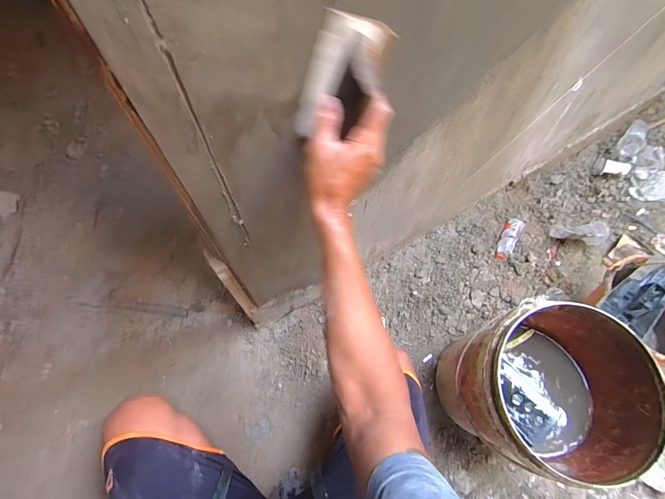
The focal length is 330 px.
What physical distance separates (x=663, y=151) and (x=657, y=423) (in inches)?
45.92

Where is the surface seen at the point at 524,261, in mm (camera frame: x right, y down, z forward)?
(614, 40, 1061)

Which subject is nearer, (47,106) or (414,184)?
(414,184)

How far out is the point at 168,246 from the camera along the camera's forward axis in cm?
99.4

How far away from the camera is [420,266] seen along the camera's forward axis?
973 millimetres

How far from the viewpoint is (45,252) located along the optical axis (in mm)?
974

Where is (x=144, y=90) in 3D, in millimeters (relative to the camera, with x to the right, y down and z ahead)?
(-170, -143, 309)

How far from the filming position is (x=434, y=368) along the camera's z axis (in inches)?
35.07

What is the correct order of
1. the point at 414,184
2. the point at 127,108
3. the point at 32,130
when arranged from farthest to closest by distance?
the point at 32,130 → the point at 414,184 → the point at 127,108

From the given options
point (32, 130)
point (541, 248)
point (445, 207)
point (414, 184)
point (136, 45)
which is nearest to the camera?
point (136, 45)

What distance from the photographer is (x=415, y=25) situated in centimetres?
41.5

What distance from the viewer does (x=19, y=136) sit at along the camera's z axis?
1193 mm

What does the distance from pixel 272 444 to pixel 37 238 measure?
3.005ft

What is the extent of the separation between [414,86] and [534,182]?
0.901m

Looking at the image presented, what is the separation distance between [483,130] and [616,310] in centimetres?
52.2

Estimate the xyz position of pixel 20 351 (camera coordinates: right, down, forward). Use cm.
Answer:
(-79.4, 26.1, 83.3)

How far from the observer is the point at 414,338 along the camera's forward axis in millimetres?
930

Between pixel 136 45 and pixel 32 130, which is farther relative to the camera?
pixel 32 130

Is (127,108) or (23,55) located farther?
(23,55)

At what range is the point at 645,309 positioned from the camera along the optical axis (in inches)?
28.77

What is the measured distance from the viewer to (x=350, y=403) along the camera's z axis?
378 millimetres

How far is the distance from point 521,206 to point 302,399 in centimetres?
93.8

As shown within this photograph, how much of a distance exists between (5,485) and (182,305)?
0.502 metres
